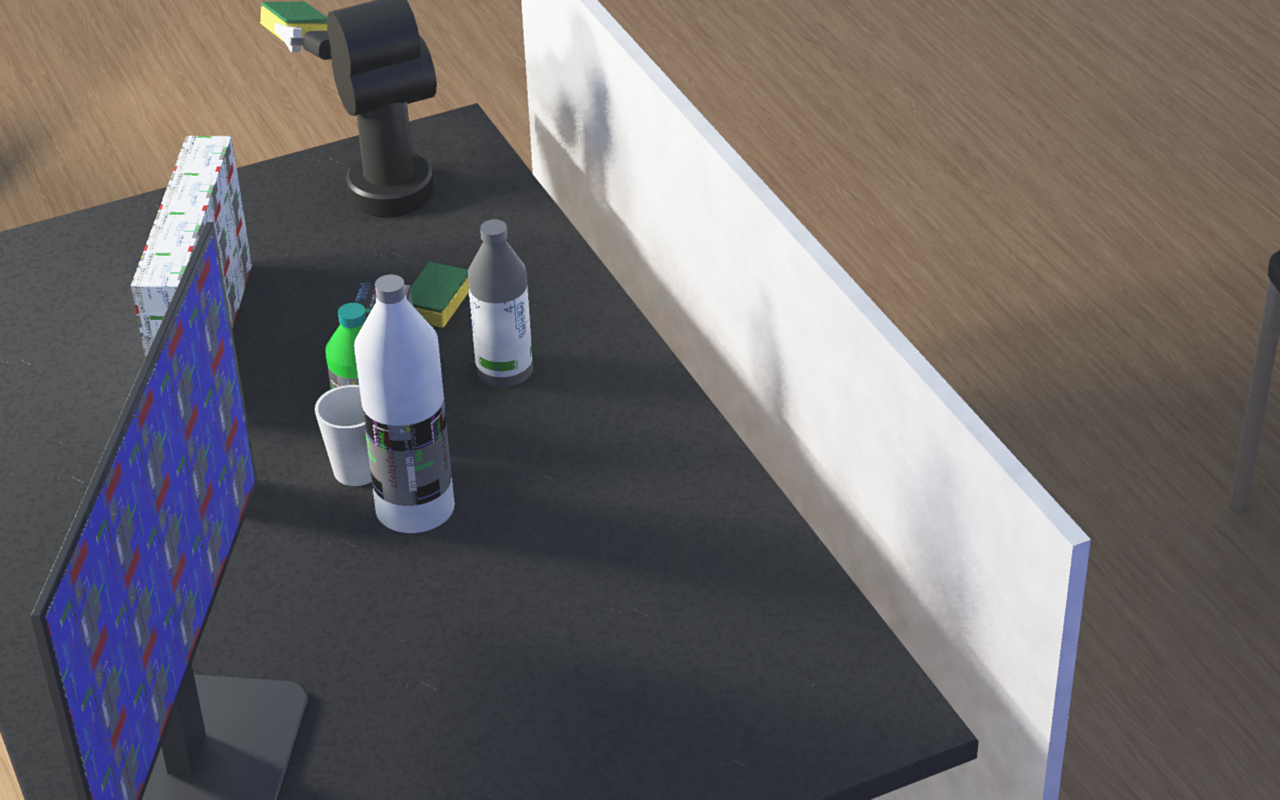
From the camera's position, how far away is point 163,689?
2252mm

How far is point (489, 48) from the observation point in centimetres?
470.5

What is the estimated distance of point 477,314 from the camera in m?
2.81

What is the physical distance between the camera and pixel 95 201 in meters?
4.34

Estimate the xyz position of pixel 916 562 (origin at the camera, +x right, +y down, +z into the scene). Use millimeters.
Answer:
(300, 177, 2632)

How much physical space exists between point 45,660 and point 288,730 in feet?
1.71

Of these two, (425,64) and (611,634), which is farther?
(425,64)

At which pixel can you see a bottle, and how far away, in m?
(404, 413), 2.568 m

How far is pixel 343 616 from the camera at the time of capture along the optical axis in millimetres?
2578

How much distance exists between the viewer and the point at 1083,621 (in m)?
3.46

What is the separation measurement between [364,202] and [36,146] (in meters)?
1.56

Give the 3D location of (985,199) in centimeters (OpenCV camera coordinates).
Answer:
(60.9, -35.3, 426.9)

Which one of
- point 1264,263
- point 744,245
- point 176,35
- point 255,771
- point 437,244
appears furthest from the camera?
point 176,35

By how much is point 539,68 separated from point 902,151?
123.8cm

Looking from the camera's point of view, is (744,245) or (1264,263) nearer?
(744,245)

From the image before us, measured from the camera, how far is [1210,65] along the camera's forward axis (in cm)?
458.9

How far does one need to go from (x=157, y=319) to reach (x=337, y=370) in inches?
8.47

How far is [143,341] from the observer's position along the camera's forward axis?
2.77m
